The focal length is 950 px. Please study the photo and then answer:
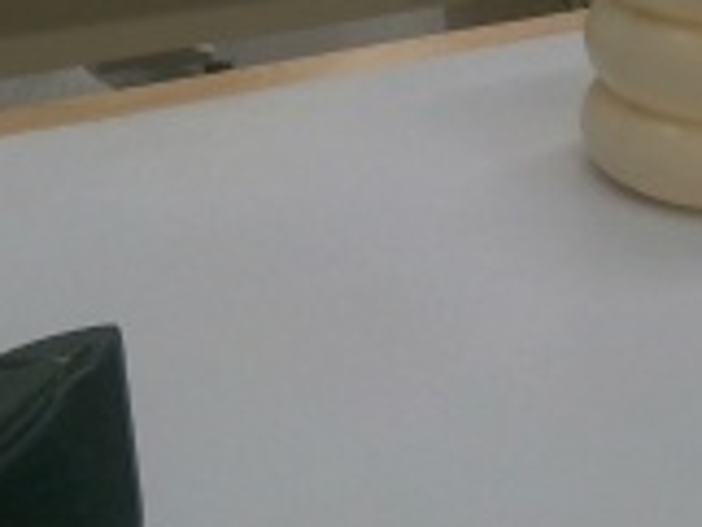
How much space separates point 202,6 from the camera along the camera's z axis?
1.50 metres

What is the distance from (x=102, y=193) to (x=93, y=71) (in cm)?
121.1

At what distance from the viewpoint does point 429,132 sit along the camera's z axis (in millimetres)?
398

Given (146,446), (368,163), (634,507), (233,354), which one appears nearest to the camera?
(634,507)

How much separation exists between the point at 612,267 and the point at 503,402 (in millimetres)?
77

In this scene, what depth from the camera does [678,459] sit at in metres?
0.22

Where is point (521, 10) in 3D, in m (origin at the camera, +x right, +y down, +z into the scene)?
(0.311, -0.456, 1.708)

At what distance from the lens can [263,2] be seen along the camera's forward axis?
1.54 metres

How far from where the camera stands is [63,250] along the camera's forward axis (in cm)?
32.9

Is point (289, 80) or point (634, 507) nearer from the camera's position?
point (634, 507)

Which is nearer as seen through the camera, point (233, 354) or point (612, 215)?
point (233, 354)

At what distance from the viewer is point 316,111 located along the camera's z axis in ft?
1.40

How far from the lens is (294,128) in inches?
16.14

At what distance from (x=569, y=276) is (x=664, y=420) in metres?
0.07

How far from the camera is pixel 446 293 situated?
0.29 m

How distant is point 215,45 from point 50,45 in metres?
0.24

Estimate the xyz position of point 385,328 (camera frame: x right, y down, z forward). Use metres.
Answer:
(0.011, 0.019, 0.274)

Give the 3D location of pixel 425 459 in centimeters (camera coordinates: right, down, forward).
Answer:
(1.8, 4.7, 22.4)

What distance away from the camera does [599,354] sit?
10.02 inches

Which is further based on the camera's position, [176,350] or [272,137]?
[272,137]

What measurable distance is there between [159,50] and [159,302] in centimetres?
128.7

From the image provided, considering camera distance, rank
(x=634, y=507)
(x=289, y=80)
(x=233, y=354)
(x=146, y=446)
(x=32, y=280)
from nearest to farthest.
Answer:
(x=634, y=507) < (x=146, y=446) < (x=233, y=354) < (x=32, y=280) < (x=289, y=80)

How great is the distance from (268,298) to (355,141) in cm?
12.0
